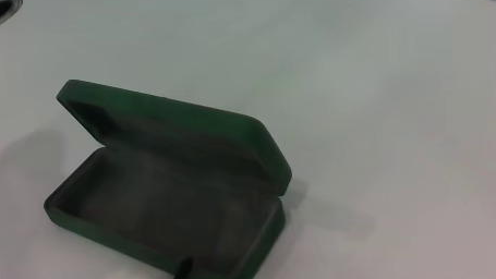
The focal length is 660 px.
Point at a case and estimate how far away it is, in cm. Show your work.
Location: (184, 181)
Opposite edges: (149, 263), (183, 103)
Apparent size = √((183 − 149)² + (263 − 103)²) = 164 px
Actual size ≈ 10.1 cm
Distance = focal length × actual size ÷ apparent size = 660 × 10.1 ÷ 164 = 40.6 cm
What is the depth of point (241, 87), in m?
0.54
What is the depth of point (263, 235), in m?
0.39
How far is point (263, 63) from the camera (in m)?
0.56
